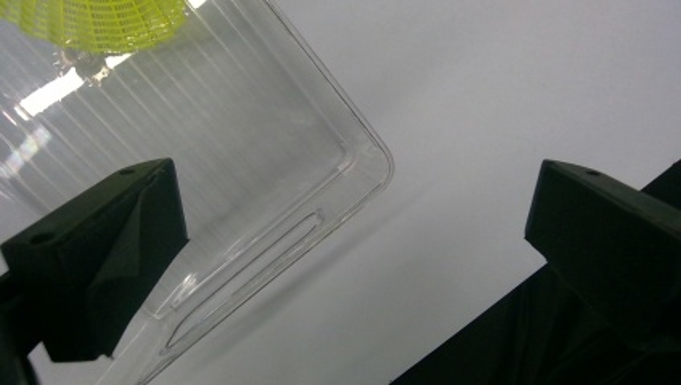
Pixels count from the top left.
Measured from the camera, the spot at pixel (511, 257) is 0.226 m away.
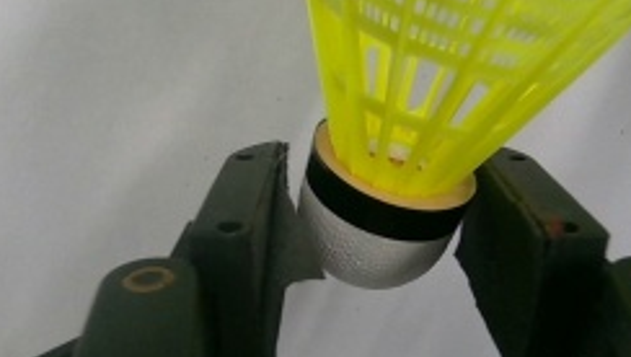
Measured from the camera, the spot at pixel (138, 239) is 0.142 m away.
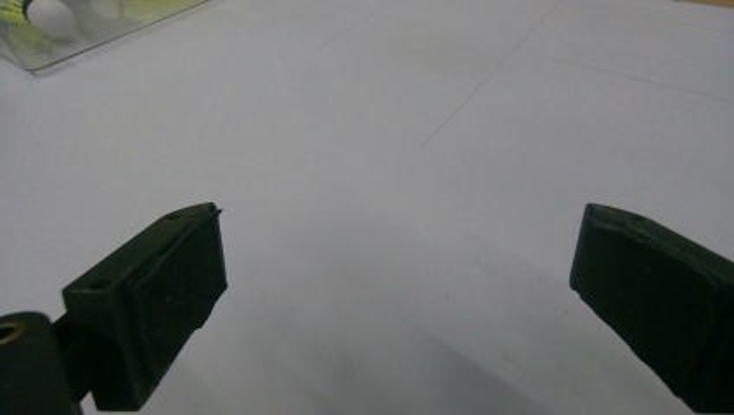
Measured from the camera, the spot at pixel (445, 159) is 0.185 m away.
